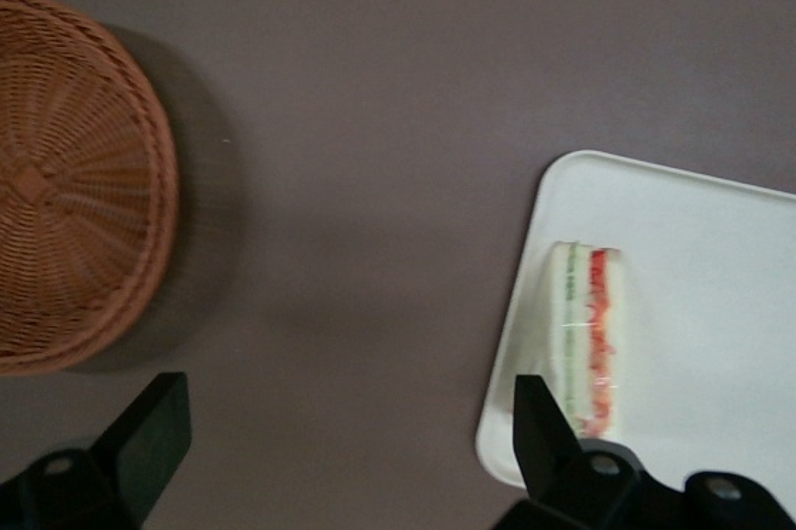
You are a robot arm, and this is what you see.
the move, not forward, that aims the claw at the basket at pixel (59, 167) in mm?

266 mm to the left, 34 mm up

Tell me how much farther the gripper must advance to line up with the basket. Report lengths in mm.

302 mm

